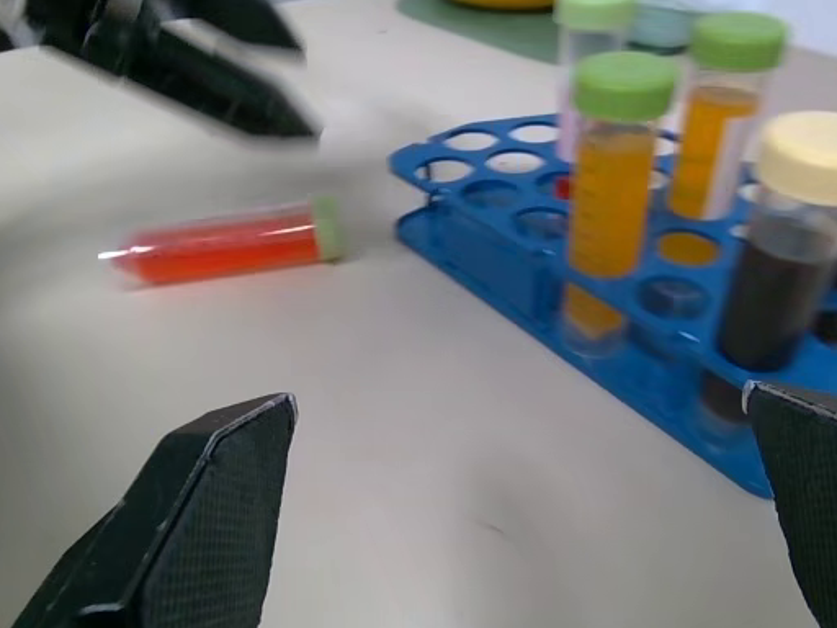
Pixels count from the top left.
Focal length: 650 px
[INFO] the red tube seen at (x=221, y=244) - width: 0.028 metres
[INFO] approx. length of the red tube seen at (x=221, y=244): 0.106 metres
